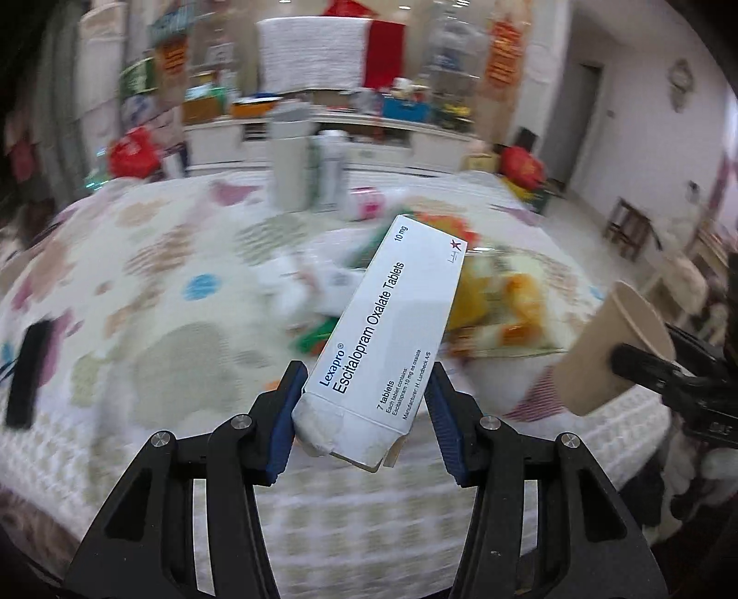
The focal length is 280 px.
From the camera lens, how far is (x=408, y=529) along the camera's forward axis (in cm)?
14.7

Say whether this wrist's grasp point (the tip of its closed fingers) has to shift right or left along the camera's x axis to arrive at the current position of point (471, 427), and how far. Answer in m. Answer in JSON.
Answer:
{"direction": "right", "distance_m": 0.032}

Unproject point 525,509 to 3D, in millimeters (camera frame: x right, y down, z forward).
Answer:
(127, 165, 153)

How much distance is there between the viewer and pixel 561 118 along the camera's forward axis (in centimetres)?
256.9

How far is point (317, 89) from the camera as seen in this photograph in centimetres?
155.5

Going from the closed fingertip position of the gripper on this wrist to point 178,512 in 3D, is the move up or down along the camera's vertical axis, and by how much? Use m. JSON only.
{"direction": "down", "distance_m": 0.018}

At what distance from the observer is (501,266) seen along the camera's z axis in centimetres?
22.9

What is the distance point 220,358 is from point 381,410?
7.53 inches

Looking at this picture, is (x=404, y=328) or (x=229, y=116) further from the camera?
(x=229, y=116)

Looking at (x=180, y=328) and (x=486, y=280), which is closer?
(x=486, y=280)

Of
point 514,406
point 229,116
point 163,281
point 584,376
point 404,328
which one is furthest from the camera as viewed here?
point 229,116

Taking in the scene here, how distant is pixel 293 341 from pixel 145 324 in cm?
17.0

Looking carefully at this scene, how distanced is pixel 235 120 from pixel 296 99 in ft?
1.61

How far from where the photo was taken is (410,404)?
9.8 cm

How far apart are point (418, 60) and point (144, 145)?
2.03m

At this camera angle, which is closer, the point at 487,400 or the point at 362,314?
the point at 362,314

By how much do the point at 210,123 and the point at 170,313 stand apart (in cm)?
173.2

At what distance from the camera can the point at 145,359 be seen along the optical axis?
21.0 cm

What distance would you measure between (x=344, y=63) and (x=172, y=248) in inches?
76.54

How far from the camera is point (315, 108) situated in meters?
1.53

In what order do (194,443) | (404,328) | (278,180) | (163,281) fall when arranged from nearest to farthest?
1. (194,443)
2. (404,328)
3. (163,281)
4. (278,180)

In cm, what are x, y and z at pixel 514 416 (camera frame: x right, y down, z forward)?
(13.5, 10.4, 21.8)

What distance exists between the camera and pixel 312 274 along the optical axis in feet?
0.98

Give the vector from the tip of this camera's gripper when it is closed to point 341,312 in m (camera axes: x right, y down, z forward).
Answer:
(-0.022, -0.025, 0.136)

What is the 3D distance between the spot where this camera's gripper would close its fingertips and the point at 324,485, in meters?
0.10

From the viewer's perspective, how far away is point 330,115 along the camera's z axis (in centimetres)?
147.1

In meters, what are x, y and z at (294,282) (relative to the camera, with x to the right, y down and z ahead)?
(-0.068, -0.018, 0.267)
